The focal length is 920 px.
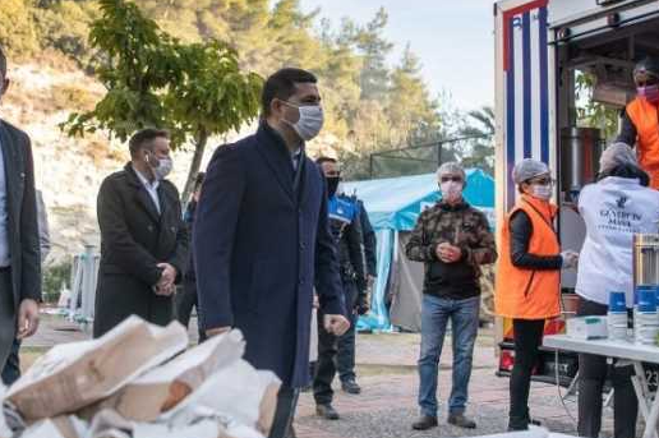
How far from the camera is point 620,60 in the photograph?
7804mm

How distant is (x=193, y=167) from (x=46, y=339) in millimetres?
4019

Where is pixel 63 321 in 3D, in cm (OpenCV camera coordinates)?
(-452, 174, 1542)

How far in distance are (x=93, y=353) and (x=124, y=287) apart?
3765 mm

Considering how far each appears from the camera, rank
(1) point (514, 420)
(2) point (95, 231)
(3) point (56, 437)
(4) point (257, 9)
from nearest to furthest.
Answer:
(3) point (56, 437) < (1) point (514, 420) < (2) point (95, 231) < (4) point (257, 9)

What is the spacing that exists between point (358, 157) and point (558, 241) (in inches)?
1155

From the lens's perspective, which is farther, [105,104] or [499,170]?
[105,104]

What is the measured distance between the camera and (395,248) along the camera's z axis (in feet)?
50.5

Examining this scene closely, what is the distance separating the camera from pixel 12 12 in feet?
101

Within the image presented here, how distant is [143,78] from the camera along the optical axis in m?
9.46

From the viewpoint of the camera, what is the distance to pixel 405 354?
11974 mm

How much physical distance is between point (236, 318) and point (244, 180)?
1.73ft

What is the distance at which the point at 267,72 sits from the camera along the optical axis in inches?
1741

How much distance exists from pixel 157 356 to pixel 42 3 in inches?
1345

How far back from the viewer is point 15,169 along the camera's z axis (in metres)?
3.54

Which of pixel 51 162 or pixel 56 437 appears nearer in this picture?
pixel 56 437

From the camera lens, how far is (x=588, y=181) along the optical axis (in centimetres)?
713

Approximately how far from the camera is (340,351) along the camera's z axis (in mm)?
8378

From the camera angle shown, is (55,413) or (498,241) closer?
(55,413)

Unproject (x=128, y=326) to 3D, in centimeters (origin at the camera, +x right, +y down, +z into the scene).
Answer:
(-39, 21, 176)

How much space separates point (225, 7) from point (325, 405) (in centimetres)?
3884

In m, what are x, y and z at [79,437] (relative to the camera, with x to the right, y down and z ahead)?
(-0.46, 0.40, 1.68)

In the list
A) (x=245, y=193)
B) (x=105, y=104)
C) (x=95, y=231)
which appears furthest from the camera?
(x=95, y=231)
